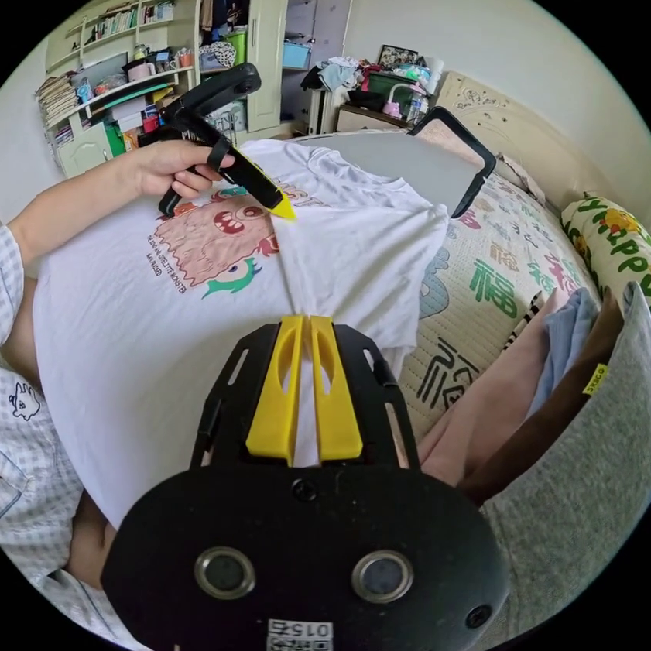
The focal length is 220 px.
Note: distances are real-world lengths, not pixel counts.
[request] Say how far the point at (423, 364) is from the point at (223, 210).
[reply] 32.4 centimetres
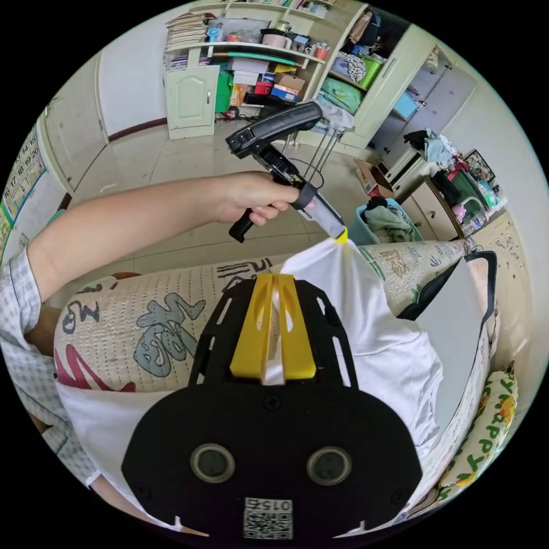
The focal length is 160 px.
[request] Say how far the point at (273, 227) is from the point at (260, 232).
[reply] 8.3 centimetres
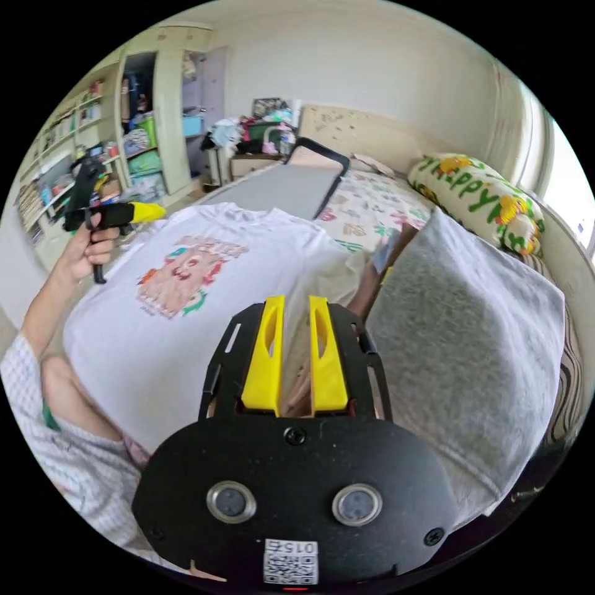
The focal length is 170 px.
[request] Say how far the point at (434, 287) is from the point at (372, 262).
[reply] 19.8 centimetres
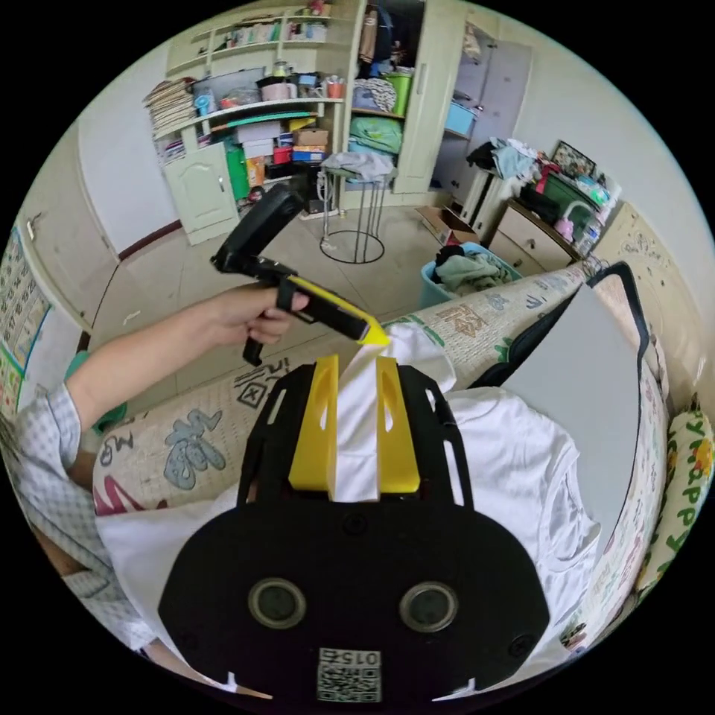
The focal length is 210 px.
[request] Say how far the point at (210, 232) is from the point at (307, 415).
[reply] 188.0 centimetres
